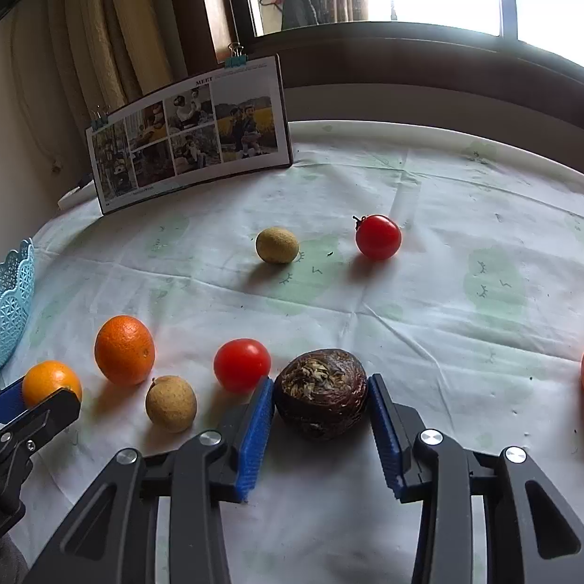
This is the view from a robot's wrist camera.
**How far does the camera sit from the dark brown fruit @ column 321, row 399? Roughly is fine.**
105 mm.

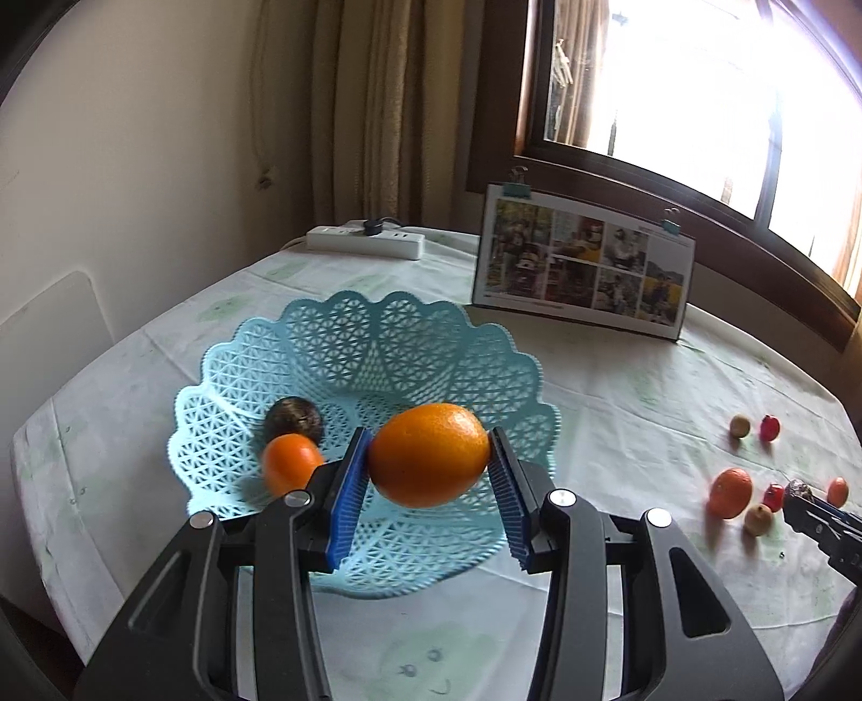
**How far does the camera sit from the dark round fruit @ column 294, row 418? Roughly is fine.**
185 mm.

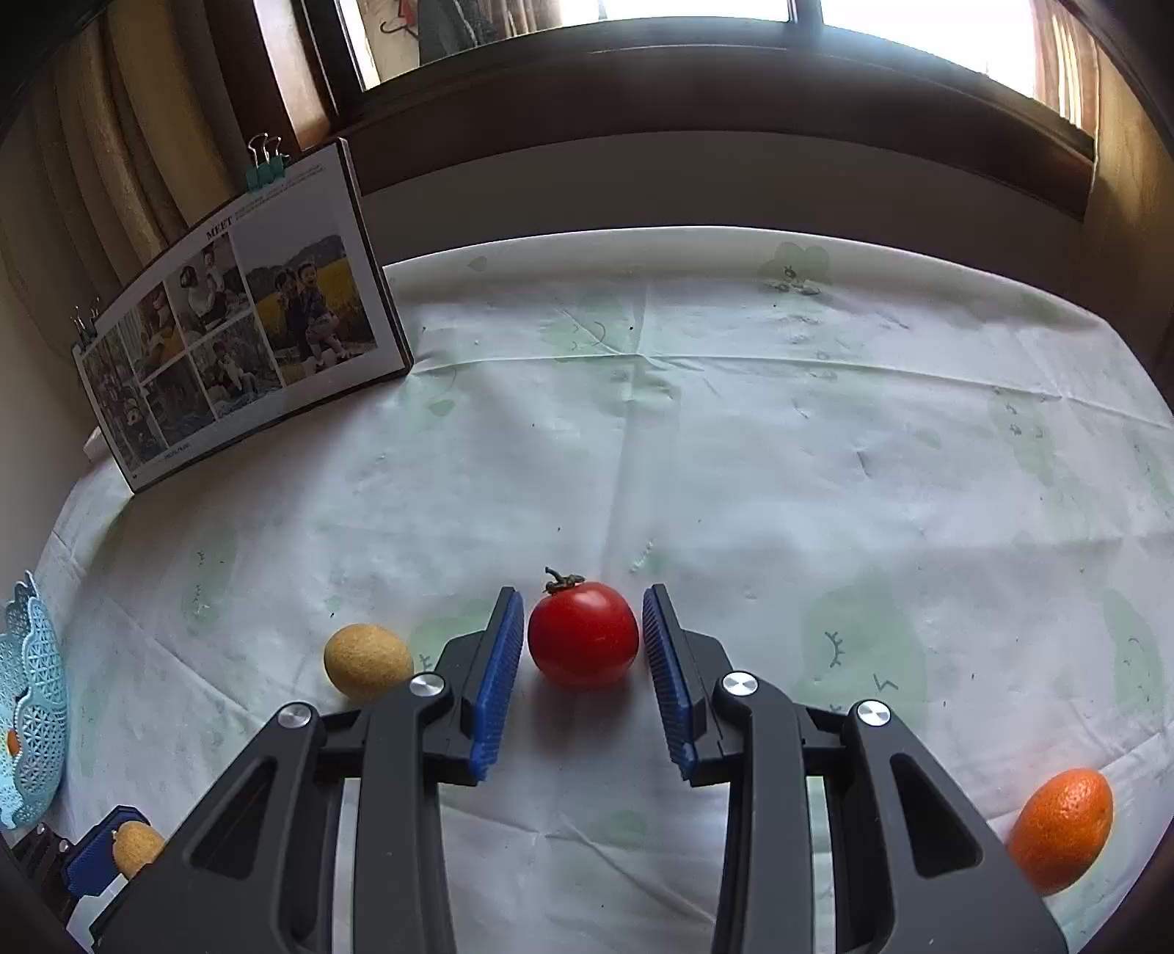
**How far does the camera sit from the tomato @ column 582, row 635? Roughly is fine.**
104 mm.

